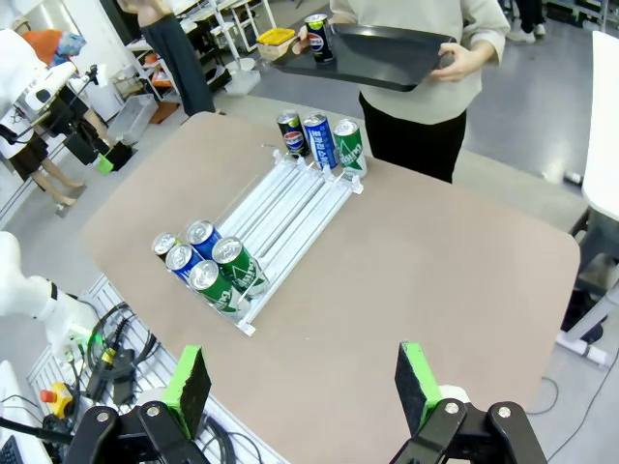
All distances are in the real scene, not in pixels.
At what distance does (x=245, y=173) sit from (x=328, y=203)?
0.256 m

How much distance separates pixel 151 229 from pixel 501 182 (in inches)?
67.59

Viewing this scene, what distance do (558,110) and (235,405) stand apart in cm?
259.8

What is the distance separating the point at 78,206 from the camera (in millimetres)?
2690

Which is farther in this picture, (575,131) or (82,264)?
(82,264)

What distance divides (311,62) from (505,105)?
1934 millimetres

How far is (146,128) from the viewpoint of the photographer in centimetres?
299.1

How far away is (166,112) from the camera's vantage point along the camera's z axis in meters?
2.976

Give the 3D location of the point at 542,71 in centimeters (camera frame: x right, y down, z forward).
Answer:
(188.5, -138.0, 217.9)

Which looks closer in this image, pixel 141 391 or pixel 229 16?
pixel 141 391

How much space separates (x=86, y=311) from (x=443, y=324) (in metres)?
0.954

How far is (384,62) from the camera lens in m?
0.674

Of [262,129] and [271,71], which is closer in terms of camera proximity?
[262,129]

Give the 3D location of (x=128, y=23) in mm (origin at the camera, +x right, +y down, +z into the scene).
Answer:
(-1975, -2359, 2942)

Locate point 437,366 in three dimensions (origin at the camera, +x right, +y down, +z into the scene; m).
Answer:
(0.197, 0.194, 0.495)

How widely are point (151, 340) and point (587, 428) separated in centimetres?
162.9

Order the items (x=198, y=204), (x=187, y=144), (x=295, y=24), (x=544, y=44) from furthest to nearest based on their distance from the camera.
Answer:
(x=295, y=24) > (x=544, y=44) > (x=187, y=144) > (x=198, y=204)

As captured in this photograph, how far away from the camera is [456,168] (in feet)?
6.034

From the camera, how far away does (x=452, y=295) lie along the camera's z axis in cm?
55.4

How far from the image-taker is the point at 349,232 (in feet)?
2.225

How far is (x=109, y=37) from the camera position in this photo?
306.4cm

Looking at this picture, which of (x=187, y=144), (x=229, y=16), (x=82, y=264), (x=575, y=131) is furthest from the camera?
(x=229, y=16)

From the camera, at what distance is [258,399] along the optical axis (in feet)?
1.766
